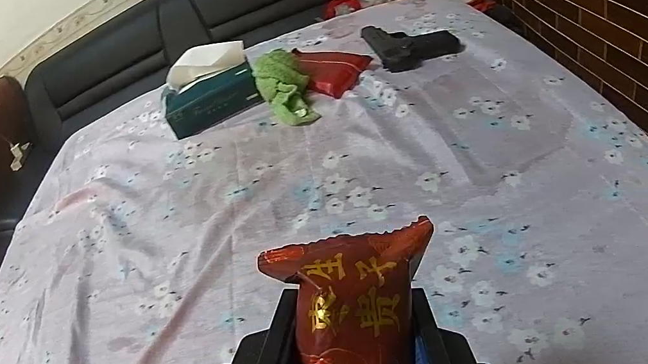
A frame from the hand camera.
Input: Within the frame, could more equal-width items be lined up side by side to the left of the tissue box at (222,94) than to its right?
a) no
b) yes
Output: a
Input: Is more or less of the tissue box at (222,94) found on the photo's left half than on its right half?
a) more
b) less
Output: a
